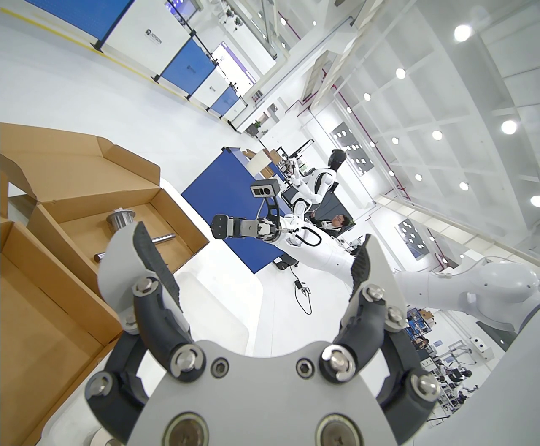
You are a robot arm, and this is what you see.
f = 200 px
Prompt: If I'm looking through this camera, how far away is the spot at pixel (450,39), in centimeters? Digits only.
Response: 300.0

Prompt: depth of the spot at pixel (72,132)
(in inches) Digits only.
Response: 19.0

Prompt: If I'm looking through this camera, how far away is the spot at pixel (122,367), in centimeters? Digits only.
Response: 6.9

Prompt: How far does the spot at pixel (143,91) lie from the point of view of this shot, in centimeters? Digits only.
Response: 281.3

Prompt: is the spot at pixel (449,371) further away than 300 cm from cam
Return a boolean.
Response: true

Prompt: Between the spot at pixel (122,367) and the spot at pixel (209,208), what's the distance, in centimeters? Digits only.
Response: 103.9

